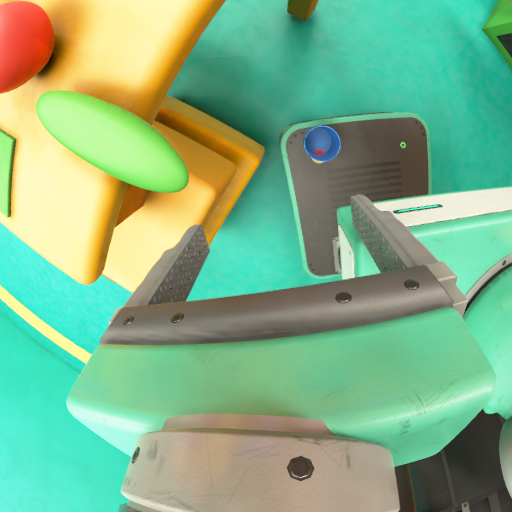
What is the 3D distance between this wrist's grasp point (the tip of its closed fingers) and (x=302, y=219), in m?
0.592

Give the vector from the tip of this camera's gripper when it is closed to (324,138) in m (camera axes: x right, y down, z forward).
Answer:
(0.170, -0.294, 0.438)

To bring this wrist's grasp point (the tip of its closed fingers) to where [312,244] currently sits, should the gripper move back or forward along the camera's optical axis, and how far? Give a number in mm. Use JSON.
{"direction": "forward", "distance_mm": 611}

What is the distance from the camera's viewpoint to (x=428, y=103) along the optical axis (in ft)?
2.345

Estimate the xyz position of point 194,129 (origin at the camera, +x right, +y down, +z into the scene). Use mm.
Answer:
(-157, -323, 584)

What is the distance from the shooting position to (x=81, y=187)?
0.200 metres

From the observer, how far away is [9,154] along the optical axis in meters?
0.173

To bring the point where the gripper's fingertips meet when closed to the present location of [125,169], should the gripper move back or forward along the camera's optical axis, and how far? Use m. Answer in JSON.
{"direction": "back", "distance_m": 0.038}

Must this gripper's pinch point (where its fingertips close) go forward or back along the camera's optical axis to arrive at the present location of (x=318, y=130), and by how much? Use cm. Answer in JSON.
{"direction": "forward", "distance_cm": 42.9}

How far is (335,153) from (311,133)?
9.9 cm

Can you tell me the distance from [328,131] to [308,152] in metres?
0.081

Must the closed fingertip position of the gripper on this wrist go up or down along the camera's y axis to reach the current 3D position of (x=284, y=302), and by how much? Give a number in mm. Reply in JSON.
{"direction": "down", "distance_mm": 36}

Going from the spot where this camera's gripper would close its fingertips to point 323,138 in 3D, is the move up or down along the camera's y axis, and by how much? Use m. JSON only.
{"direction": "up", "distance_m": 0.294}

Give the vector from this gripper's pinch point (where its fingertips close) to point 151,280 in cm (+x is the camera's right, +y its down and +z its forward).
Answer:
(-7.0, 3.6, -5.8)

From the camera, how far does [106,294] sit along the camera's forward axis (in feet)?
4.413

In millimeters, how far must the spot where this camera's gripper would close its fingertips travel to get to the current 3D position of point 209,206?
266

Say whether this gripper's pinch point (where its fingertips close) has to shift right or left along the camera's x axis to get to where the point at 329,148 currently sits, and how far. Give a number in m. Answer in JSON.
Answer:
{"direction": "right", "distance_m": 0.185}

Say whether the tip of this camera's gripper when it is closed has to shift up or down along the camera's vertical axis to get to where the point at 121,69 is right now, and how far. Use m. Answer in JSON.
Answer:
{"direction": "up", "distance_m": 0.127}

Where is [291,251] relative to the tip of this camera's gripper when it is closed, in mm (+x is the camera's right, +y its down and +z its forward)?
(139, 4, 917)
